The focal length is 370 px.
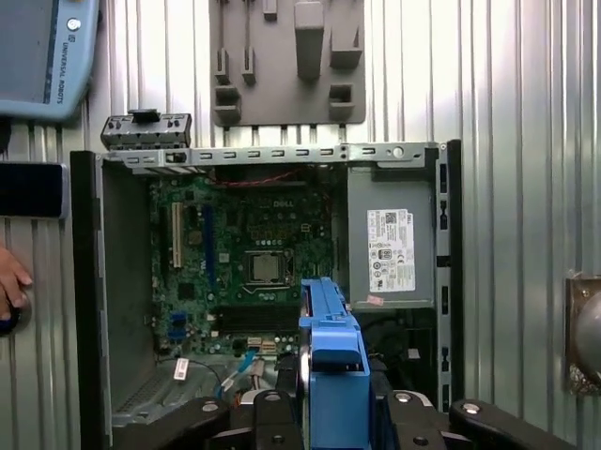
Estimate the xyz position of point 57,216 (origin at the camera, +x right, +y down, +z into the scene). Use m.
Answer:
(-0.339, -0.019, 0.514)

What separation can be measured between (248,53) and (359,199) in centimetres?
27.3

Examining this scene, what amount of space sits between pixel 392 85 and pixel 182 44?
296 mm

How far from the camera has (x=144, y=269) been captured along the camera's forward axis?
0.48 m

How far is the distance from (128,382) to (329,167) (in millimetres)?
331

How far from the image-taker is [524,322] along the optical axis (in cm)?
50.6

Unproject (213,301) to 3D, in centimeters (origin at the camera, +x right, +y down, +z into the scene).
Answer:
(-11.7, 9.7, 50.2)

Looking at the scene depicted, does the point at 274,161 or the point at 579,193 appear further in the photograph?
the point at 579,193

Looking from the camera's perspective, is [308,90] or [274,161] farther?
[308,90]

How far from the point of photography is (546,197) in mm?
500

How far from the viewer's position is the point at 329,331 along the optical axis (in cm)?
14.5

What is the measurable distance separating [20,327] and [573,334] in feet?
2.53

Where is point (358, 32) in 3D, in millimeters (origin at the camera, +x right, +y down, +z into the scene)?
(73, -249, 466)

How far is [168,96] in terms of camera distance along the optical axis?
516mm

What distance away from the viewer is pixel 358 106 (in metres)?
0.50

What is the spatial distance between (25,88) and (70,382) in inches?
16.26

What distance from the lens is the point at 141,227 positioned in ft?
1.55

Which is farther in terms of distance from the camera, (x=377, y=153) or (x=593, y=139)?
(x=593, y=139)

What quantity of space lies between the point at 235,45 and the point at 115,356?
0.42m

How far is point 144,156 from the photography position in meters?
0.34

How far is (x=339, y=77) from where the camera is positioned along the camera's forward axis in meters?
0.50
